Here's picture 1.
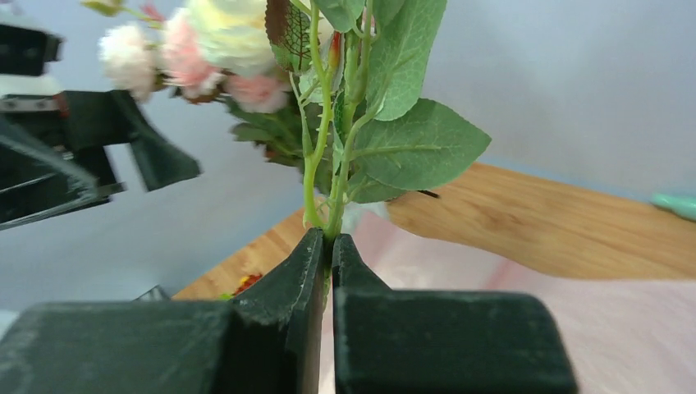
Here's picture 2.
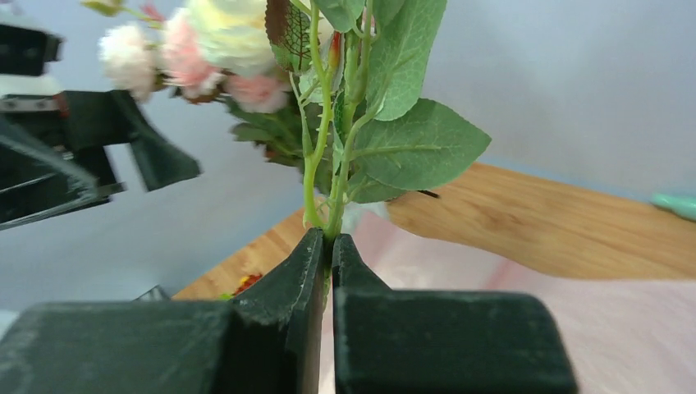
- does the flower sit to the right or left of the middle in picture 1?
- left
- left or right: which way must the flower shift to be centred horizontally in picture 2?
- right
